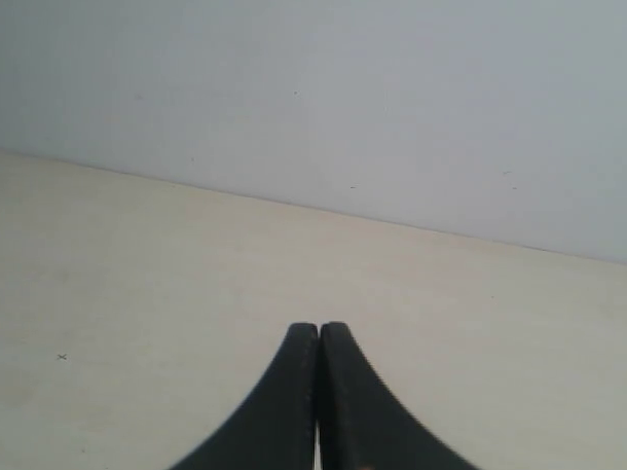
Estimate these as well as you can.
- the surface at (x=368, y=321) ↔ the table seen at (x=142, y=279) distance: 24.4 cm
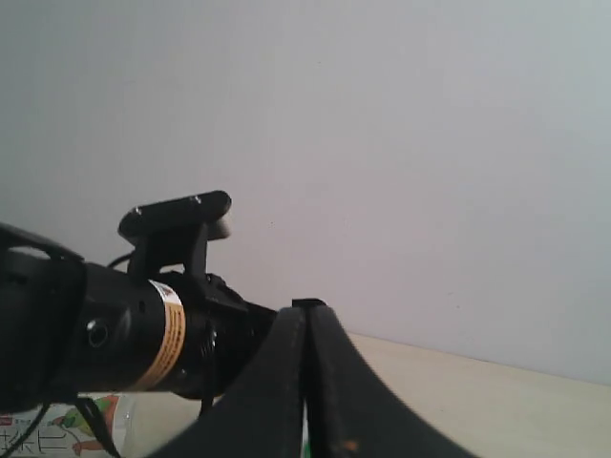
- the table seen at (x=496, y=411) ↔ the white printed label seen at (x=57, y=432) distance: 50.6 cm
